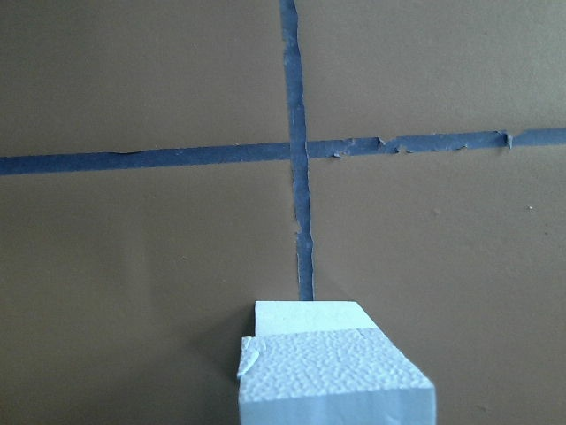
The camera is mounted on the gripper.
Query: whats closer to the camera the surface at (332, 375) or the surface at (143, 25)
Tell me briefly.
Result: That would be the surface at (332, 375).
Query: How far is the surface at (11, 143) from where the picture was taken (centimetres)? Tell me briefly.
Result: Maybe 22.3 centimeters.
Query: Is the surface at (274, 49) in excess of 10 centimeters from the lens? Write 1 for yes and 0 for no.
Result: 1
Query: In the actual world, the surface at (127, 305) is how far from the surface at (11, 143) (centimetres)? Tell me briefly.
Result: Looks like 10.9 centimeters.
Query: Please estimate how far the surface at (456, 283) lies from the surface at (332, 375). Use centimetres. Tell me briefly.
Result: roughly 13.9 centimeters
Query: How far is the surface at (143, 25) from the surface at (274, 49) (centimetres)? Tell me briefly.
Result: approx 7.3 centimeters
Query: What is the depth value of the surface at (459, 47) (centimetres)? Tell me briefly.
Result: 24.2 centimeters or so.
Query: How far does the camera sit from the surface at (456, 283) (centimetres)? Tell me briefly.
Result: Approximately 24.9 centimeters.
